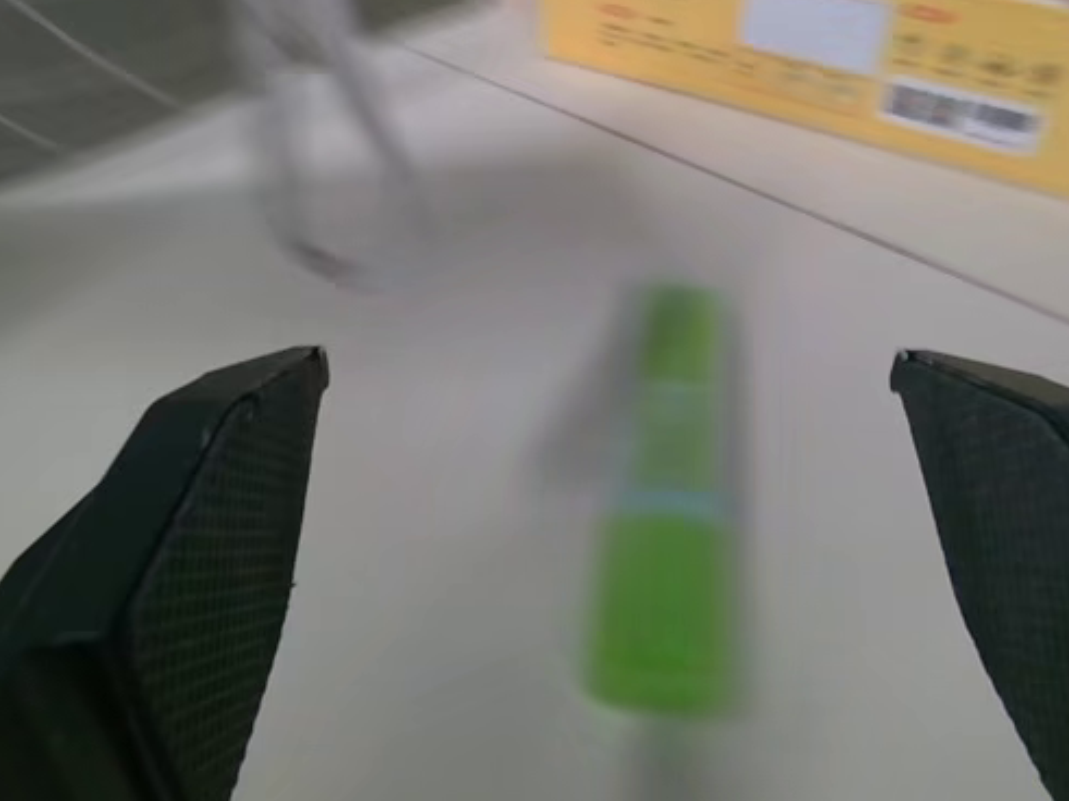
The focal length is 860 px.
> Before I do anything, I need to know how wide the green highlighter is. I need it in millimetres. No need to be exact. Tell me briefly.
The span of the green highlighter from edge to edge is 24 millimetres.
> What's the range from the camera to the green highlighter (millimetres)? No need to be exact. Tell me briefly.
Measured from the camera, the green highlighter is 158 millimetres away.
